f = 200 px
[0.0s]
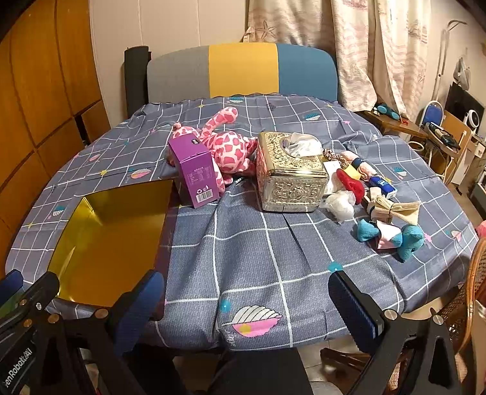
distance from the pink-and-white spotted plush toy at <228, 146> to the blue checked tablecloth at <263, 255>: 9in
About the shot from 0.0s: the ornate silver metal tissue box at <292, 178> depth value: 13in
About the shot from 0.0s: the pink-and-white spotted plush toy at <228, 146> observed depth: 15in
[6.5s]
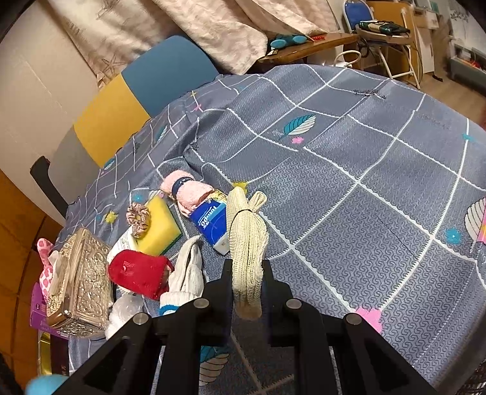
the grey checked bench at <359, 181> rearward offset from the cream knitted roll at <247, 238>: 3in
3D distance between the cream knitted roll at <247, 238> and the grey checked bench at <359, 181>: 6in
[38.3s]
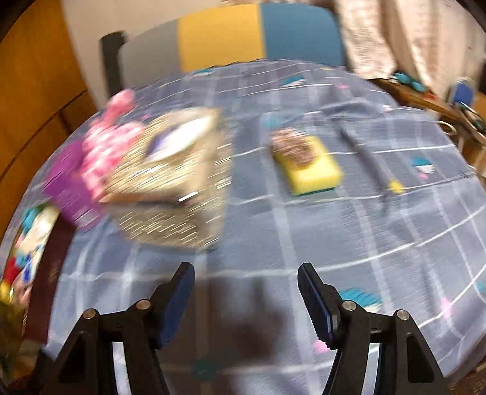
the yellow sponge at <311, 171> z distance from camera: 10in
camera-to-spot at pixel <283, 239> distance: 9in
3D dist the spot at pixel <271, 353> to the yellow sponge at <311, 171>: 9in
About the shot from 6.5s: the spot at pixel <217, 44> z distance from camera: 28in
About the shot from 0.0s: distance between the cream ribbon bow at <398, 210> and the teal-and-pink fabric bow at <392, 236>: 2in
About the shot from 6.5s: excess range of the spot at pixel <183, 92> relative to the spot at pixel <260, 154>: 19in
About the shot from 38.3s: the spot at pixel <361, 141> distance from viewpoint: 13in
